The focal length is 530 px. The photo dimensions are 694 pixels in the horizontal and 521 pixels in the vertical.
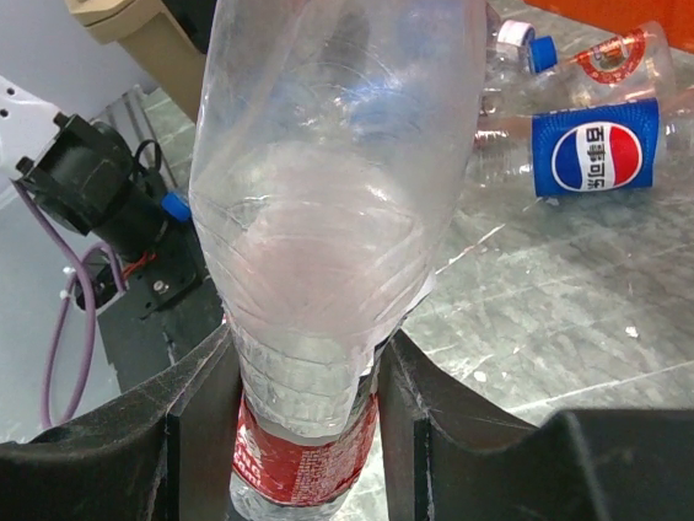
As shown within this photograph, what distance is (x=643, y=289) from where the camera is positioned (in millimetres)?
337

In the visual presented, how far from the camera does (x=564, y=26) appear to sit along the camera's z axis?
482 millimetres

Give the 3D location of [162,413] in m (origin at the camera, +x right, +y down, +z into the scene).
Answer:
(-0.029, 0.024, 0.082)

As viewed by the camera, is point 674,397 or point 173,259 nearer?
point 674,397

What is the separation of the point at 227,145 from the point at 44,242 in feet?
2.10

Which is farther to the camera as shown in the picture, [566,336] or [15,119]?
[15,119]

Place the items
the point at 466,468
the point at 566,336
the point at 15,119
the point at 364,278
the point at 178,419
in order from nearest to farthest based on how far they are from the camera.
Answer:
the point at 466,468, the point at 178,419, the point at 364,278, the point at 566,336, the point at 15,119

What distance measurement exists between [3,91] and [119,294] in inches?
8.17

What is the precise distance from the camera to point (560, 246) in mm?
374

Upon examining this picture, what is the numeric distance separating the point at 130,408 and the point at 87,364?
1.497 feet

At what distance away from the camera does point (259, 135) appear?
0.09 m

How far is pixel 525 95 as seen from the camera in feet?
1.32

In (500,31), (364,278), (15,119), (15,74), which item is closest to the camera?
(364,278)

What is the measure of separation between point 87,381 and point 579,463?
527 mm

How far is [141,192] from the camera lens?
0.51m

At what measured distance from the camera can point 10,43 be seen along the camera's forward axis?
64.3 cm

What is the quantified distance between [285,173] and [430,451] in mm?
53

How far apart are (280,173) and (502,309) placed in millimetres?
301

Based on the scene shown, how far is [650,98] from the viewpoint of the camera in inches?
13.70

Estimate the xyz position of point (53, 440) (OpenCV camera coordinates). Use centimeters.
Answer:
(-3.8, 2.3, 6.7)

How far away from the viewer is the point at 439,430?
72 mm

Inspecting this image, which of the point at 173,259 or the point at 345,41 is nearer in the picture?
the point at 345,41

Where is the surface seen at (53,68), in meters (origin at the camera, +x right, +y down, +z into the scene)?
(-0.384, -0.251, 0.685)
